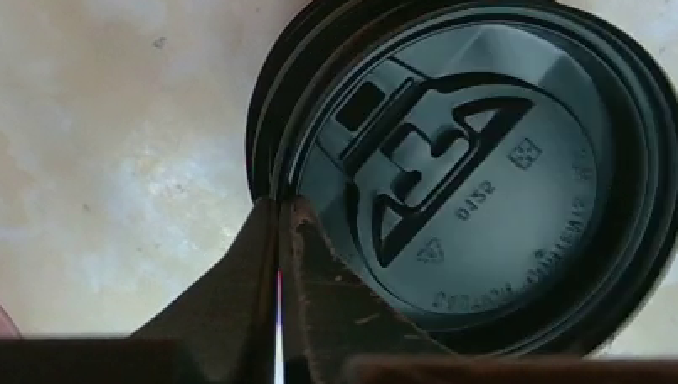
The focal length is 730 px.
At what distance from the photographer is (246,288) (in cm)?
9.6

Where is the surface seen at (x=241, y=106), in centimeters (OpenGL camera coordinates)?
(-3.1, 2.7, -22.7)

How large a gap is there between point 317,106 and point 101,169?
11.5cm

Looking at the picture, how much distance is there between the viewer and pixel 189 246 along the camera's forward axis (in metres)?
0.247

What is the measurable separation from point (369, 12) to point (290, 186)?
0.048 m

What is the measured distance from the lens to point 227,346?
0.077 m

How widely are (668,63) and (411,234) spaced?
10.1cm

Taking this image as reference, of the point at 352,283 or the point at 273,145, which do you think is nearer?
the point at 352,283

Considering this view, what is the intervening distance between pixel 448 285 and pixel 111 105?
0.395 feet

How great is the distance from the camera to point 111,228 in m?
0.246

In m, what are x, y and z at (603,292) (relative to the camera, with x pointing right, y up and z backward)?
(0.063, -0.023, -0.183)

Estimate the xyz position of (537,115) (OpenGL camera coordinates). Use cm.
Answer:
(4.5, 1.8, -17.1)

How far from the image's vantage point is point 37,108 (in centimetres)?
23.0

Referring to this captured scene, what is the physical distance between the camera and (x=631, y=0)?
21.0 centimetres

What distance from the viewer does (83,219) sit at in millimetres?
245

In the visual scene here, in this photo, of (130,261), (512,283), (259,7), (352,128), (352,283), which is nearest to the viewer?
(352,283)

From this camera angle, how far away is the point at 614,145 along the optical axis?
0.579ft

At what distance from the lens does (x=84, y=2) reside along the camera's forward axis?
0.707ft

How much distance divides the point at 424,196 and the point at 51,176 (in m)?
0.135

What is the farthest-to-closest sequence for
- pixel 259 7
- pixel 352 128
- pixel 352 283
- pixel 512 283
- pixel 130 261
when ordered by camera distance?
pixel 130 261 → pixel 259 7 → pixel 512 283 → pixel 352 128 → pixel 352 283

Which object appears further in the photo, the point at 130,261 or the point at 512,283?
the point at 130,261

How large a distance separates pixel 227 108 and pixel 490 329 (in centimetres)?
10.2

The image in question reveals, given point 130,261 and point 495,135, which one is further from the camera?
point 130,261
